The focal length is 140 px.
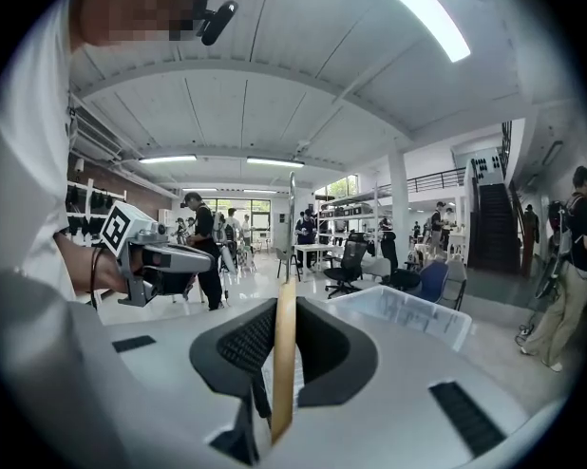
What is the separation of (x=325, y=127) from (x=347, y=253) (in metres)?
2.256

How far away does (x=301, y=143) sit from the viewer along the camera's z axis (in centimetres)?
211.8

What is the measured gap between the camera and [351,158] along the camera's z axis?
3067 millimetres

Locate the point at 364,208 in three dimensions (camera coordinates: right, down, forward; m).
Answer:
(1.366, -0.499, 2.590)

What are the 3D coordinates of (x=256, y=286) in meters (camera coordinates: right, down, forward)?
(-0.747, 1.067, 2.820)

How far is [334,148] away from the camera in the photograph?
271.3 cm

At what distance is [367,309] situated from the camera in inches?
23.42

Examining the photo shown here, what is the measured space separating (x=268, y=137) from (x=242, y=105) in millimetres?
877

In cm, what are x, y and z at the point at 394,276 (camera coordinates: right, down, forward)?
(157.5, 66.6, 194.2)

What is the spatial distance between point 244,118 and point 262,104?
402 mm

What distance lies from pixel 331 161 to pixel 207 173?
138.07 inches

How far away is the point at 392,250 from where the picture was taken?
213.8 cm

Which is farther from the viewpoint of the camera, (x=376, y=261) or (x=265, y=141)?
(x=265, y=141)

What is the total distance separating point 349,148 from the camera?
8.728ft

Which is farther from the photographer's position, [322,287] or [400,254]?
[322,287]

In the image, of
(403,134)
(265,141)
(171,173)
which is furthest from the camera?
(171,173)

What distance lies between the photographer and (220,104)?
54.89 inches

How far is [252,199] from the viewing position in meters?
4.507

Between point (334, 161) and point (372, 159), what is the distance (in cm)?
102.0

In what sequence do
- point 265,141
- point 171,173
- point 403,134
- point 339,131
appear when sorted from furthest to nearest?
1. point 171,173
2. point 265,141
3. point 339,131
4. point 403,134

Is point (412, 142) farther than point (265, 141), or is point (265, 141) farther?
point (265, 141)

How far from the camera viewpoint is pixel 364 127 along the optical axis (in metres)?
1.909

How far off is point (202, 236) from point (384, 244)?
2.531 meters
